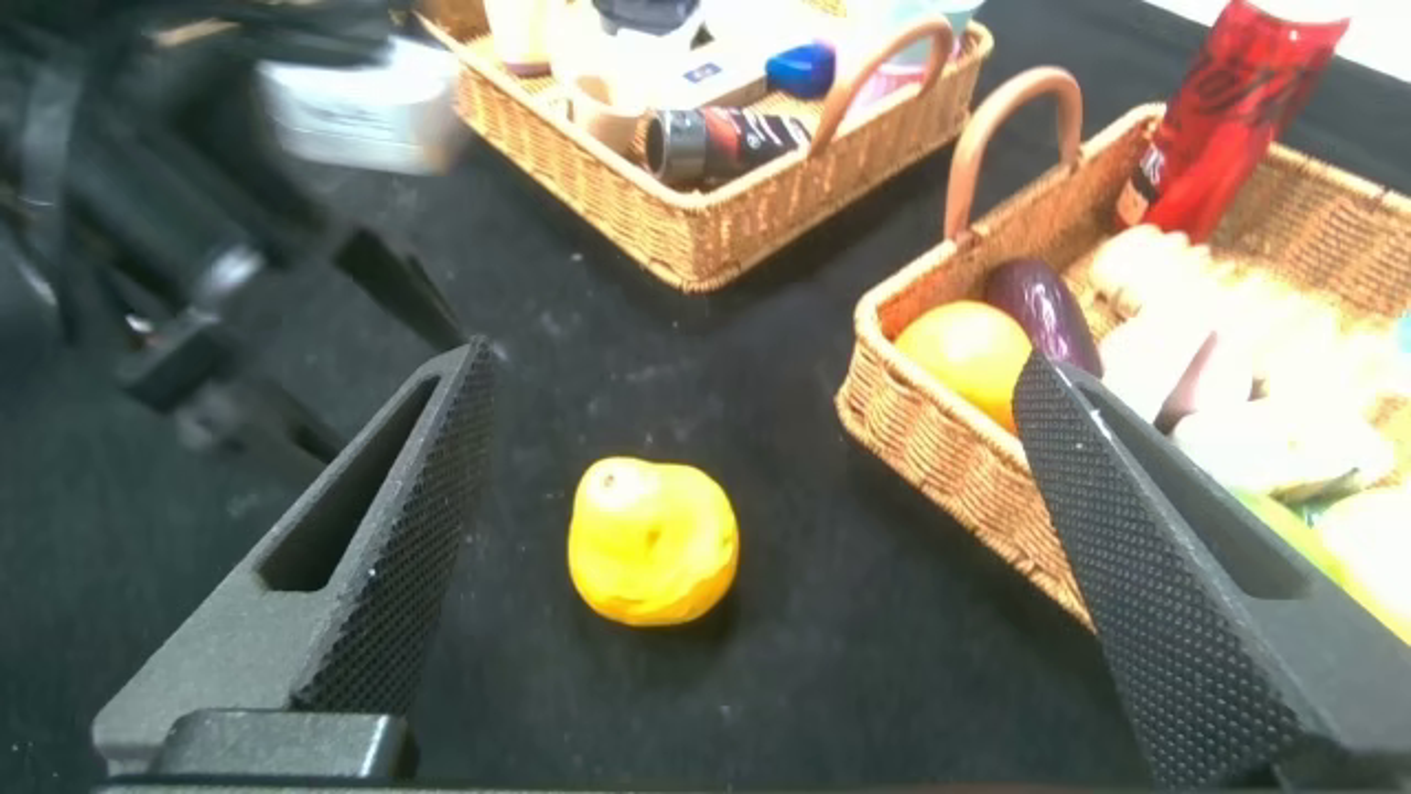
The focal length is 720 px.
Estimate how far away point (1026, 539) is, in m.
0.32
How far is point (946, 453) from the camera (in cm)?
32.5
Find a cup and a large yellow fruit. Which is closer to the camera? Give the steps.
Cup: at (605, 109), depth ≈ 50.7 cm
Large yellow fruit: at (653, 532), depth ≈ 27.4 cm
Compare the depths: 27.4 < 50.7
Answer: large yellow fruit
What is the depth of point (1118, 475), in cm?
9.6
